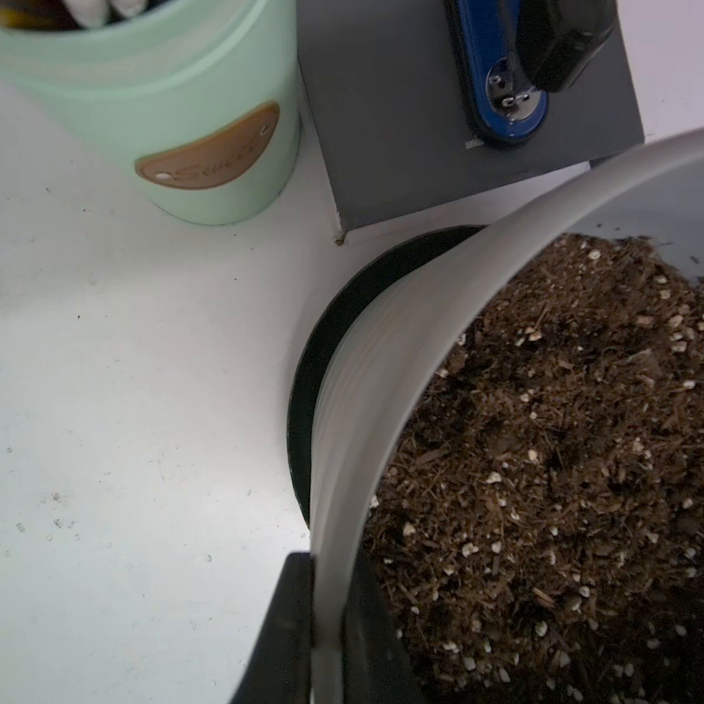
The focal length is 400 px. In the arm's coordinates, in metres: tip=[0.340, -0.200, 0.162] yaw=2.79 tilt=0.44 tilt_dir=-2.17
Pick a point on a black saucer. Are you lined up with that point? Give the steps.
Black saucer: at (310, 377)
Where the gripper would land: (330, 571)
Error right in the picture ≈ 0.004 m
Error up in the picture ≈ 0.027 m
Picture right, in the arm's axes = (cos(yaw), sin(yaw)) = (cos(2.79), sin(2.79)) = (-0.939, 0.344)
Picture up, in the arm's axes = (-sin(yaw), cos(yaw)) = (-0.344, -0.939)
Move = error right * picture right + error up * picture up = 0.004 * (-0.939, 0.344) + 0.027 * (-0.344, -0.939) = (-0.013, -0.024) m
New position = tip + move = (0.340, -0.200) + (-0.013, -0.024) = (0.327, -0.224) m
Length of the move = sqrt((-0.013)^2 + (-0.024)^2) = 0.027 m
Lined up (within 0.02 m)? 0.027 >= 0.02, so no
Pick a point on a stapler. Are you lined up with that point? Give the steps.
Stapler: at (506, 92)
Where the gripper would land: (330, 571)
Error right in the picture ≈ 0.097 m
Error up in the picture ≈ 0.162 m
Picture right, in the arm's axes = (cos(yaw), sin(yaw)) = (cos(2.79), sin(2.79)) = (-0.939, 0.344)
Picture up, in the arm's axes = (-sin(yaw), cos(yaw)) = (-0.344, -0.939)
Move = error right * picture right + error up * picture up = 0.097 * (-0.939, 0.344) + 0.162 * (-0.344, -0.939) = (-0.147, -0.119) m
New position = tip + move = (0.340, -0.200) + (-0.147, -0.119) = (0.193, -0.319) m
Length of the move = sqrt((-0.147)^2 + (-0.119)^2) = 0.189 m
Lined up (within 0.02 m)? 0.189 >= 0.02, so no
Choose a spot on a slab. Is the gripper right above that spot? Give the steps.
Slab: at (389, 122)
Where the gripper would land: (330, 571)
Error right in the picture ≈ 0.042 m
Error up in the picture ≈ 0.152 m
Picture right, in the arm's axes = (cos(yaw), sin(yaw)) = (cos(2.79), sin(2.79)) = (-0.939, 0.344)
Picture up, in the arm's axes = (-sin(yaw), cos(yaw)) = (-0.344, -0.939)
Move = error right * picture right + error up * picture up = 0.042 * (-0.939, 0.344) + 0.152 * (-0.344, -0.939) = (-0.092, -0.128) m
New position = tip + move = (0.340, -0.200) + (-0.092, -0.128) = (0.248, -0.328) m
Length of the move = sqrt((-0.092)^2 + (-0.128)^2) = 0.158 m
Lined up (within 0.02 m)? 0.158 >= 0.02, so no
